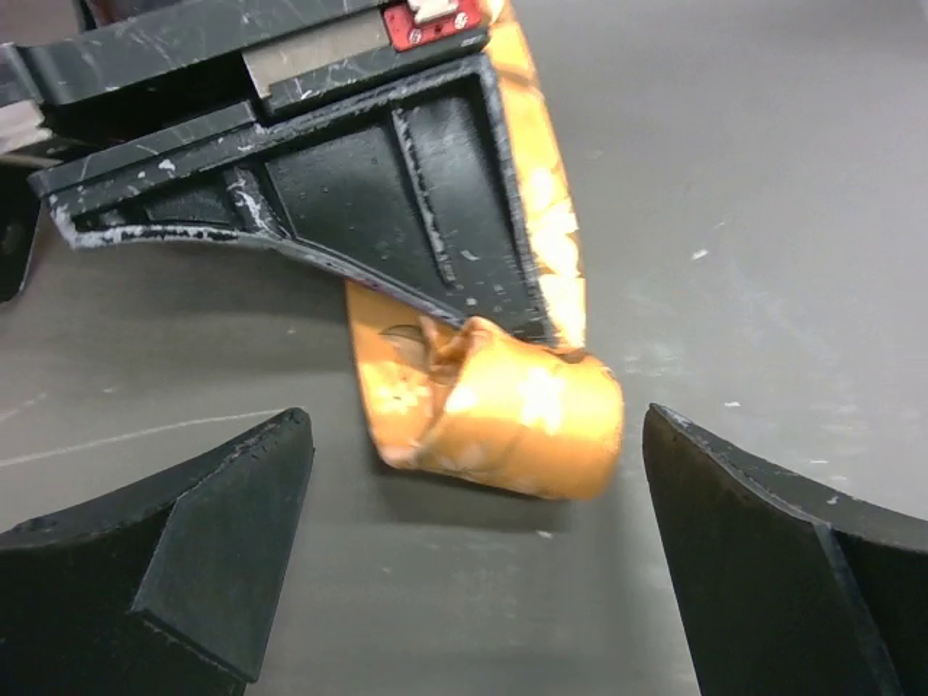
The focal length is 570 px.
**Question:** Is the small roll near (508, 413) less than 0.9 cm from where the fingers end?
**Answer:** No

